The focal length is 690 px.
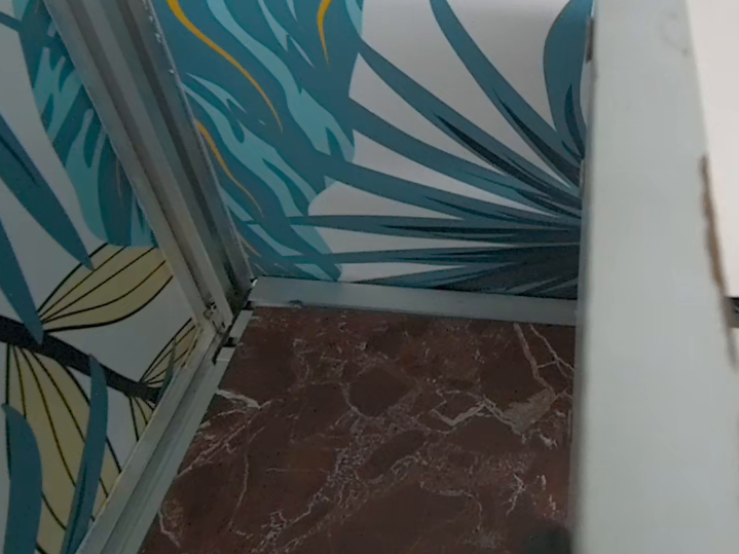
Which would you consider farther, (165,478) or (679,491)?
(165,478)

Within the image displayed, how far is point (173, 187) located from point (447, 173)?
0.17 metres

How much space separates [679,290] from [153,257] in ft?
1.66

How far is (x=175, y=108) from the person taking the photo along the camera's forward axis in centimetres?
47.1

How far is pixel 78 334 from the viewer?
19.04 inches

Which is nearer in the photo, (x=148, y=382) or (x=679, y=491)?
(x=679, y=491)

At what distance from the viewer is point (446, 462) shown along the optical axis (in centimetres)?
44.0

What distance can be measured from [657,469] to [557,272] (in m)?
0.47

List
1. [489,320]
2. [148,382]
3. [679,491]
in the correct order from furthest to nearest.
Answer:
[148,382]
[489,320]
[679,491]

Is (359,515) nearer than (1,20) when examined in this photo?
No

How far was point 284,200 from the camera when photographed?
0.52 meters

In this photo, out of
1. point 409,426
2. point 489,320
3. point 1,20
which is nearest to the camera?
point 1,20

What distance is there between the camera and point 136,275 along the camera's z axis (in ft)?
1.71

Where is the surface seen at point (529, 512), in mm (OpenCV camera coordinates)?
(93, 126, 410)

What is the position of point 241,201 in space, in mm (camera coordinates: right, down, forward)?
(-81, -51, 533)

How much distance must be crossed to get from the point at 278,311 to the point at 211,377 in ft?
0.18

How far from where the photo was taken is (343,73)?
1.402 ft

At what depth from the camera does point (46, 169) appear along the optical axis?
1.438ft

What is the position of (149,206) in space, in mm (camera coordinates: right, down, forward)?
(-129, -46, 510)

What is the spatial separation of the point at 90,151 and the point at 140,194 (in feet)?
0.15

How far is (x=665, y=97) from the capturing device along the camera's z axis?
0.07 metres

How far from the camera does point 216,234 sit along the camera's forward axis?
1.774 feet

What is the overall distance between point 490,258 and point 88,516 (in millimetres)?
278
